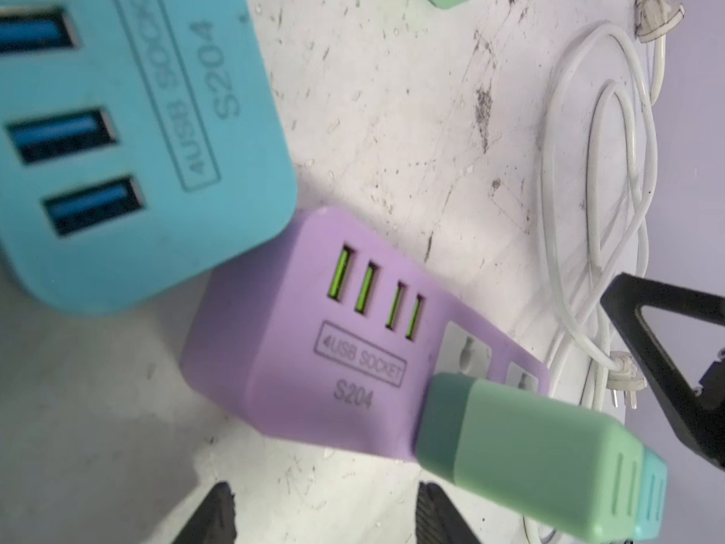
sensor-to-mint-green plug at (528, 459) distance:
0.094 meters
true distance the mint-green plug at (528, 459) to the surface at (132, 483):
0.093 meters
camera depth of the surface at (426, 258):
0.167 meters
